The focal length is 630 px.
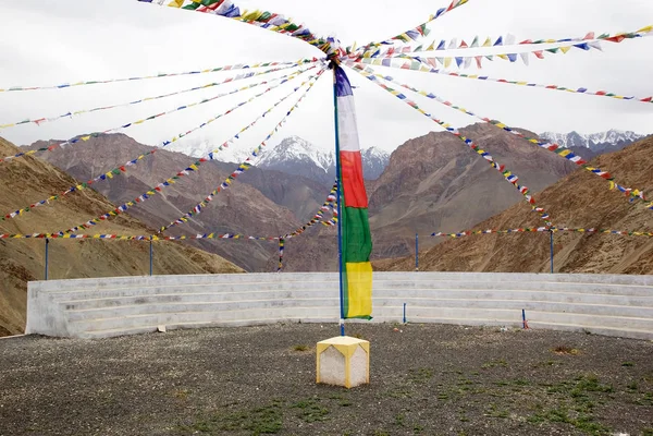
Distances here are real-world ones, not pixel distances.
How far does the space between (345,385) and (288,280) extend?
1082 centimetres

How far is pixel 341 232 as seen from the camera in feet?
36.3

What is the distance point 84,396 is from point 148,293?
28.6 feet

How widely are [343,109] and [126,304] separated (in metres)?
10.2

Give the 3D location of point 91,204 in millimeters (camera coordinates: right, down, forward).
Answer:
(-20941, -1215, 56281)

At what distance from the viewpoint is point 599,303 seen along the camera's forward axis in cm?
1747

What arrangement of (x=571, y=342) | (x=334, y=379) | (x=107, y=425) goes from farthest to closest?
(x=571, y=342) > (x=334, y=379) > (x=107, y=425)

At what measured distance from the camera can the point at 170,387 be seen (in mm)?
10891

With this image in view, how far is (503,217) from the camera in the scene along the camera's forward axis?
183 ft

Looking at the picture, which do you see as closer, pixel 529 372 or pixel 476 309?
pixel 529 372

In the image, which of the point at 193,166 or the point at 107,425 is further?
the point at 193,166

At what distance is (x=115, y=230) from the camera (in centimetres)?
5106

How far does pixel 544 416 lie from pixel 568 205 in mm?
42120

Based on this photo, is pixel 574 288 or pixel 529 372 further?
pixel 574 288

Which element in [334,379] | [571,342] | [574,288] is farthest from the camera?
[574,288]

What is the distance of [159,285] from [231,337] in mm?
4747

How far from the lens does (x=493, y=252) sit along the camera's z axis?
163 ft

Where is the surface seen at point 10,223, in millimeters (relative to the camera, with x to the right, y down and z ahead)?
(-19859, 376, 39594)

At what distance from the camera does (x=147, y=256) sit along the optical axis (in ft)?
165

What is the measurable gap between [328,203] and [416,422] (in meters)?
14.8

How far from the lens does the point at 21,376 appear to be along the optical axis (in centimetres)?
1183

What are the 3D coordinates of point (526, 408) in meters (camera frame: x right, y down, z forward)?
(2.97, 2.83, 9.38)

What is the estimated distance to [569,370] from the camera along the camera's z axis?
11984 mm
